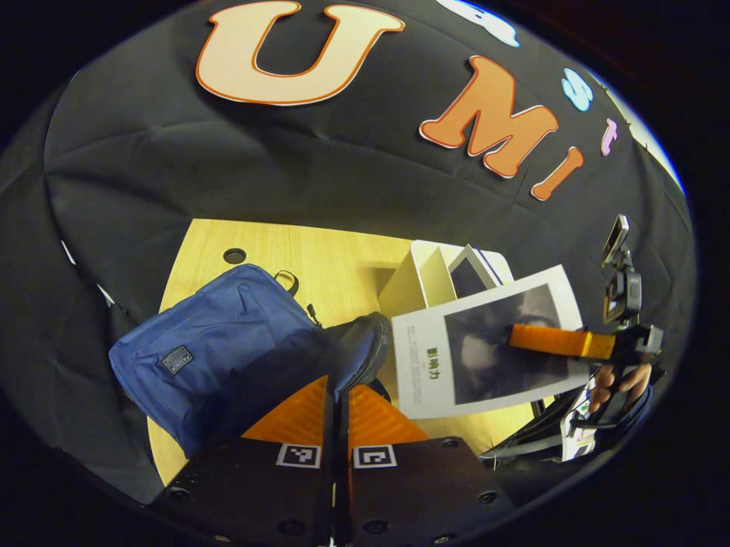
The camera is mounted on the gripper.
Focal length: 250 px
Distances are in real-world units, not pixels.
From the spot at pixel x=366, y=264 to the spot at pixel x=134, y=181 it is 26.0 in.
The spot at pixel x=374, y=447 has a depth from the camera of 2.6 in.
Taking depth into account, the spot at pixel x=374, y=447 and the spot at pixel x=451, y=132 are 23.5 in apart.
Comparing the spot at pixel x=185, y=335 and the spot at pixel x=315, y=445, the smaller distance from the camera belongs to the spot at pixel x=315, y=445.
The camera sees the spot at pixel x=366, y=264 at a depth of 27.4 in.
